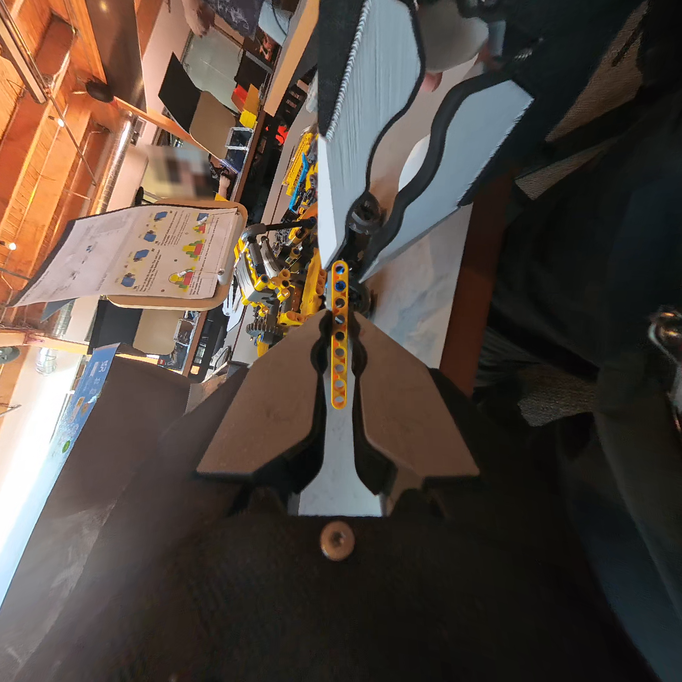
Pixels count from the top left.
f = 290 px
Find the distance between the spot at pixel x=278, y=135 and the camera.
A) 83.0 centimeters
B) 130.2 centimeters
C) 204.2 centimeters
C
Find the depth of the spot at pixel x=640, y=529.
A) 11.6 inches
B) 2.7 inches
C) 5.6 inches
C
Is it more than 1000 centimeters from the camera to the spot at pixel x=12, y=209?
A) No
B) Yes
A
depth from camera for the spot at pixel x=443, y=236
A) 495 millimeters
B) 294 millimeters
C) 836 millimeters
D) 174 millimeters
D
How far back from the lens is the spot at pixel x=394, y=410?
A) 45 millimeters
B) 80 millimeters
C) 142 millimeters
B
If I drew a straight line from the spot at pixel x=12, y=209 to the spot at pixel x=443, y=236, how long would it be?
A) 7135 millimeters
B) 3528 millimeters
A
